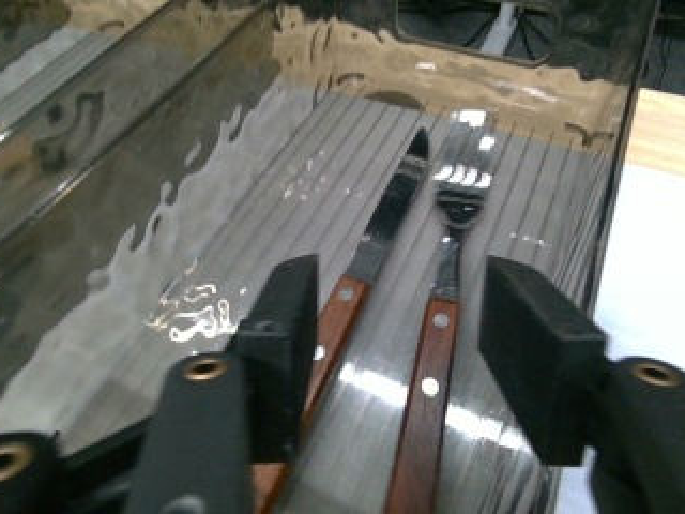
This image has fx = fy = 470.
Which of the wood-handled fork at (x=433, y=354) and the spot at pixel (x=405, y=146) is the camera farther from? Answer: The farther one is the spot at pixel (x=405, y=146).
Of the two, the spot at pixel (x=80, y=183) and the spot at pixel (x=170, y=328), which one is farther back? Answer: That's the spot at pixel (x=170, y=328).
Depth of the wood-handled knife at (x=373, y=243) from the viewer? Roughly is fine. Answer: About 8 in.
